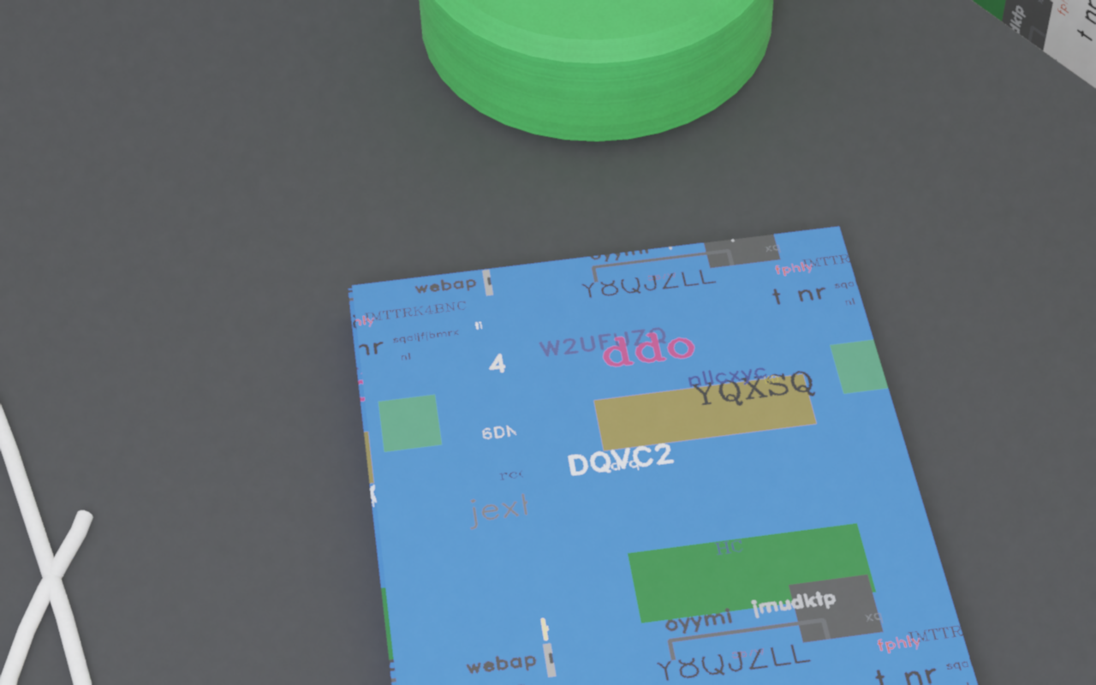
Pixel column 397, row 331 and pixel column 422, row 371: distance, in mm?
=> Roughly 13 millimeters
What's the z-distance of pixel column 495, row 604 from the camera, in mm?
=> Roughly 469 millimeters
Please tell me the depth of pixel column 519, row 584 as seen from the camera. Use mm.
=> Roughly 472 millimeters
